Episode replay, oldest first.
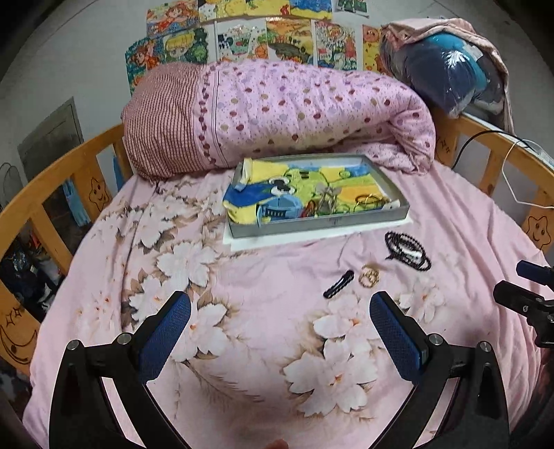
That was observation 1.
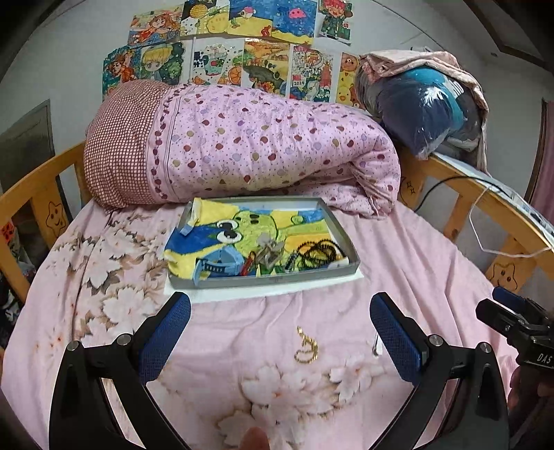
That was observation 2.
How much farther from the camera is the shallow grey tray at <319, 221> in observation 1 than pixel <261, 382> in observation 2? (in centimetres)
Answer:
13.4 centimetres
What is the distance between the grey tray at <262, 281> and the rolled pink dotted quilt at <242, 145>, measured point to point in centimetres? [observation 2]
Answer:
31.0 centimetres
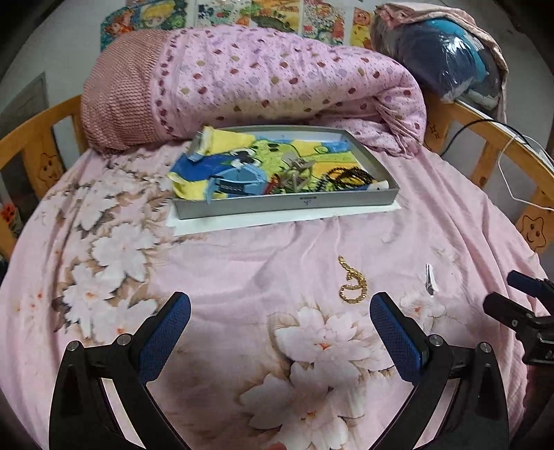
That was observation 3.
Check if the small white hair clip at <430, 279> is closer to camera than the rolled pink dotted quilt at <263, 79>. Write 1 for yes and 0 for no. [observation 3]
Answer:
1
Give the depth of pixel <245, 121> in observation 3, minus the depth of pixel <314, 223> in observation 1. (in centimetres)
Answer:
7.1 centimetres
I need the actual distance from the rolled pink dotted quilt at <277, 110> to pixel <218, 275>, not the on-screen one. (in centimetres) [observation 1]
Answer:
40.2 centimetres
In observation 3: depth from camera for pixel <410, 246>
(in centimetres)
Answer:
26.2 centimetres
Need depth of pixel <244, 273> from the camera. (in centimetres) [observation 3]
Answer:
22.5 centimetres
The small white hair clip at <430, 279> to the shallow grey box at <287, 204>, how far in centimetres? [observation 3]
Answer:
22.3 centimetres
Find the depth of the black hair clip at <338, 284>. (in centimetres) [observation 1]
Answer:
28.8 centimetres
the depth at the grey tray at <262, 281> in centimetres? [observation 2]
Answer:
35.2 centimetres
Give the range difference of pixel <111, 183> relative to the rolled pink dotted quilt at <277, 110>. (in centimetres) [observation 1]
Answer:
65.6 centimetres
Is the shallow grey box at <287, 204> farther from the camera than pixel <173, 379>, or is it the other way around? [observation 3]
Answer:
the shallow grey box at <287, 204>
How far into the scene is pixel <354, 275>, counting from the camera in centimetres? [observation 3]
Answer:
23.1 centimetres
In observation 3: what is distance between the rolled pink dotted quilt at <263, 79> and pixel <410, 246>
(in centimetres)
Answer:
41.0 centimetres
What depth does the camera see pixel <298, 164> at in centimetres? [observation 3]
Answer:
30.5 centimetres
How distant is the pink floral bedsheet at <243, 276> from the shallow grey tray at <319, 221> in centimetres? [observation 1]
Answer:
15.9 centimetres
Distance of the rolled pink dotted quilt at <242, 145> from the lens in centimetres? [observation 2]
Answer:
46.1 centimetres
